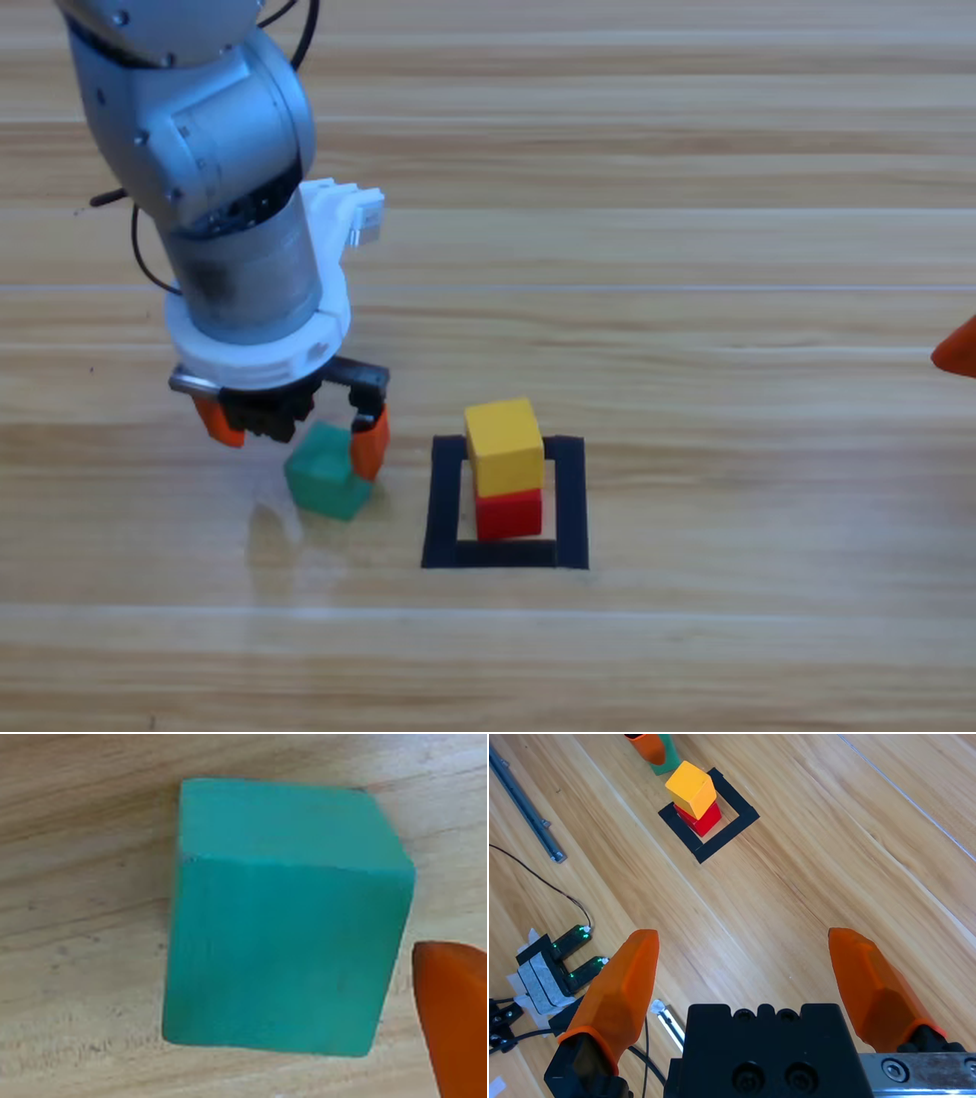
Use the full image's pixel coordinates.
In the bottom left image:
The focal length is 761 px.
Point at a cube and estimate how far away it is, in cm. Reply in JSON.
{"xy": [286, 920], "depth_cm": 13.2}
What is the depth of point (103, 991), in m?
0.190
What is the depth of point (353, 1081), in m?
0.202
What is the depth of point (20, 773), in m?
0.162
